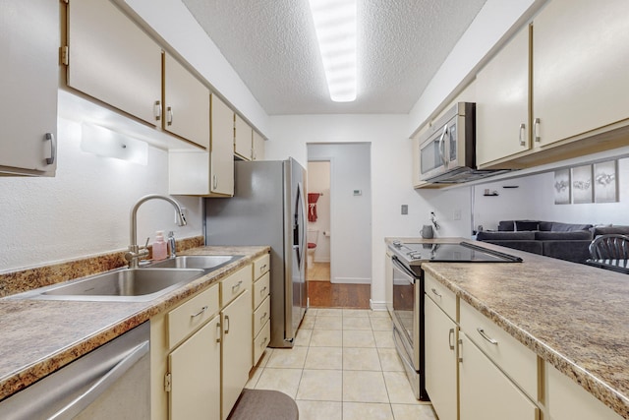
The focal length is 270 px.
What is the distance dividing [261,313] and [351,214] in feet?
8.73

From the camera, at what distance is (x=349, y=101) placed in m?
2.93

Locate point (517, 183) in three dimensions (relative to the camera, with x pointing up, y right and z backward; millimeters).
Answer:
(182, 1391, -1879)

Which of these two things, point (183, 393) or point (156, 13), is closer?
point (183, 393)

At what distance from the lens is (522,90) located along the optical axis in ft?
4.14

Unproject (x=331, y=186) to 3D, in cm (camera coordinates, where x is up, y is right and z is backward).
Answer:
(39, 28, -449)

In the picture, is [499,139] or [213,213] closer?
[499,139]

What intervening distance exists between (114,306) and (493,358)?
126 centimetres

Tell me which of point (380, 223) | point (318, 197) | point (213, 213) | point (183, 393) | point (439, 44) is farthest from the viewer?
point (318, 197)

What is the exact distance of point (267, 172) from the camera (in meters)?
2.35

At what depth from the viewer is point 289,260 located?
2365 millimetres

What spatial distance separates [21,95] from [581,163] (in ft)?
7.28

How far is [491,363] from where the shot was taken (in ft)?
3.06

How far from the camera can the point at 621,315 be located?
31.4 inches

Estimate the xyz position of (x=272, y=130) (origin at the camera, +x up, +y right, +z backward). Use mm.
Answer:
(978, -513, -3367)

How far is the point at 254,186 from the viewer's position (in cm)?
236

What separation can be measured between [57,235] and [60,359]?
86 centimetres

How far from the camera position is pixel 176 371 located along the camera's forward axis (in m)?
1.02

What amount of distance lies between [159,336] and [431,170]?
2.17 m

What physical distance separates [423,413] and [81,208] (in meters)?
2.14

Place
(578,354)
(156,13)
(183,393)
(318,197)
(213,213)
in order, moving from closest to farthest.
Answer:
(578,354)
(183,393)
(156,13)
(213,213)
(318,197)

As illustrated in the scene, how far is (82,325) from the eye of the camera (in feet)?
2.39

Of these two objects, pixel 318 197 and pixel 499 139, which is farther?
pixel 318 197
